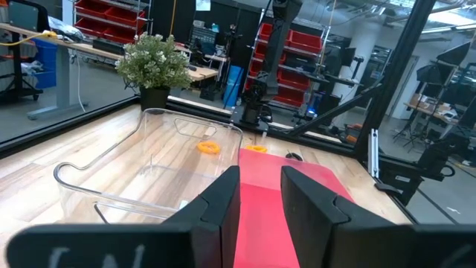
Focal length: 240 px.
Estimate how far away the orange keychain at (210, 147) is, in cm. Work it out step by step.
Physical size ≈ 5.5 cm
Opposite edges: (197, 147), (219, 147)
Size in the image = 219 − 197 = 22 px
Depth = focal length × physical size / size in the image = 240 × 5.5 / 22 = 60.0 cm
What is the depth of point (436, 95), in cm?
329.6
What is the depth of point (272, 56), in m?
0.687
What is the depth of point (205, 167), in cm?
49.1
